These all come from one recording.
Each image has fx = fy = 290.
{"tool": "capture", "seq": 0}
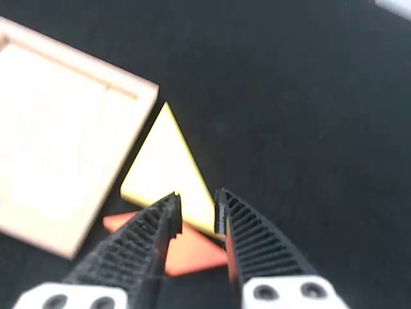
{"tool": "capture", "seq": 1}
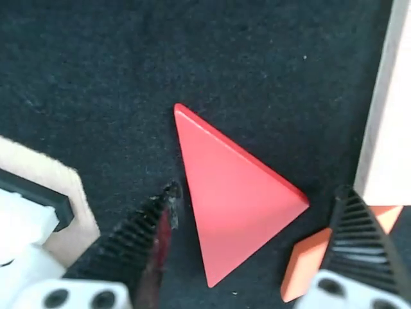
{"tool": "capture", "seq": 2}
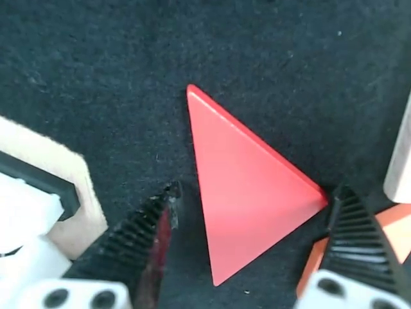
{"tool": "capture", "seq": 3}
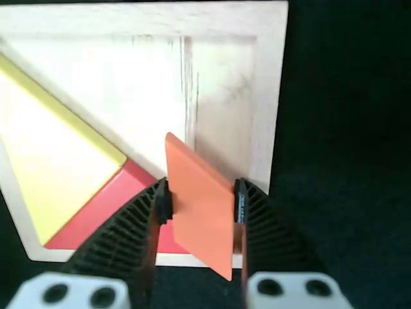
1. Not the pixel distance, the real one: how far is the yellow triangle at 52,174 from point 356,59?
134 millimetres
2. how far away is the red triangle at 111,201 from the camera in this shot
135 millimetres
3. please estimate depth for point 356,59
107 millimetres
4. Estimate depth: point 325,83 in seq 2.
100 millimetres
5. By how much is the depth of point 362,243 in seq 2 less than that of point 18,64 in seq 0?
101 millimetres
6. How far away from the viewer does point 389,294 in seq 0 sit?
184 millimetres
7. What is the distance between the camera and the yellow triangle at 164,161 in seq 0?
186 millimetres
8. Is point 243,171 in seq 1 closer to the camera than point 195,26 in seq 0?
yes
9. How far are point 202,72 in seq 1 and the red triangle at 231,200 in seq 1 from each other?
55 millimetres
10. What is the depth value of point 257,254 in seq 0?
89 millimetres
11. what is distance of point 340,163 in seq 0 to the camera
219 millimetres
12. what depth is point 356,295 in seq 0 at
179 millimetres
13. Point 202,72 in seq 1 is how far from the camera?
105 millimetres
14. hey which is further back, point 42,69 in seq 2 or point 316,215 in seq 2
point 316,215 in seq 2
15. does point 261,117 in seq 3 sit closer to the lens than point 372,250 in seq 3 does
yes
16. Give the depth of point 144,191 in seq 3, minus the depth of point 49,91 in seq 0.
-71 millimetres
